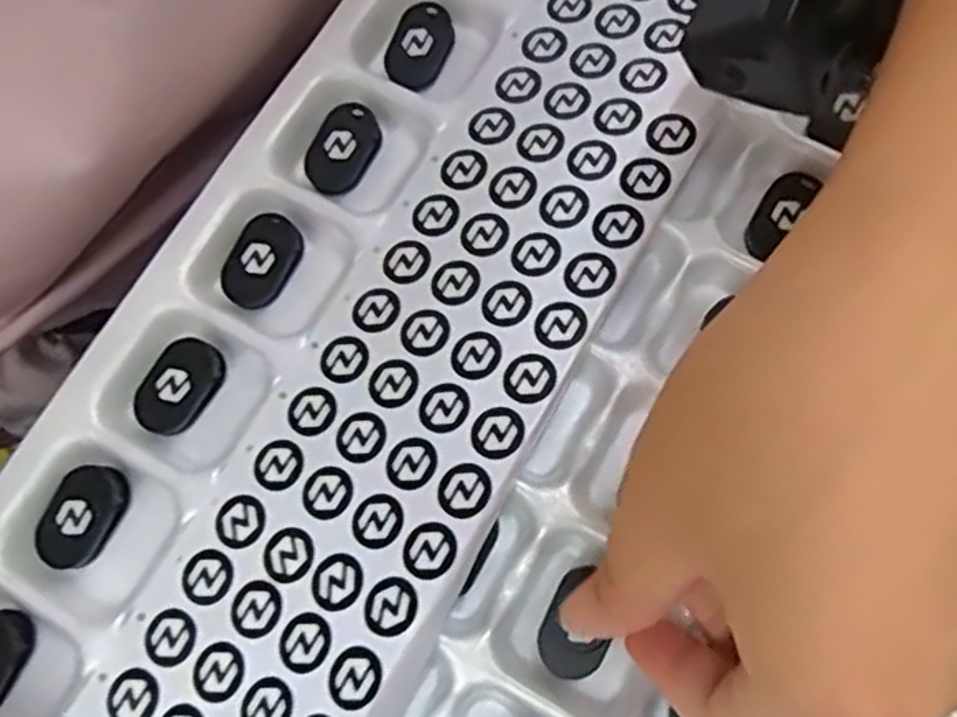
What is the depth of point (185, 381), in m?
0.23
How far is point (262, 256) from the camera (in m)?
0.24
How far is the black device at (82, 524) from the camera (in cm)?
22.8
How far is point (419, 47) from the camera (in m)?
0.27
